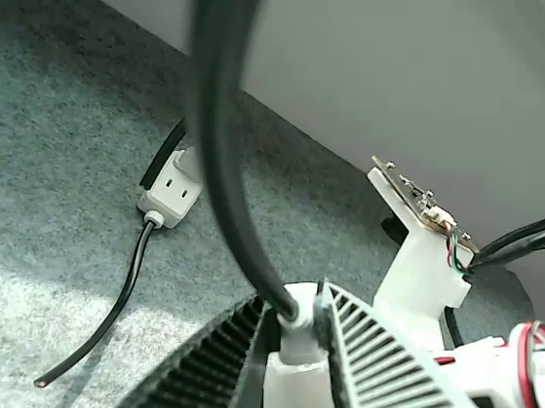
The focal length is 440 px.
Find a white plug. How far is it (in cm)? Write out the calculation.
Location: (174, 192)
Edge pixels: (159, 174), (195, 200)
Apparent size = √((195 - 159)² + (200 - 174)²) = 44 px
Actual size ≈ 2.9 cm
Distance = focal length · actual size / apparent size = 440 · 2.9 / 44 = 29.0 cm
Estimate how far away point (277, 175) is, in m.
0.415
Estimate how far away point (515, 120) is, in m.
0.474
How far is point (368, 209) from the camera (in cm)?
49.8
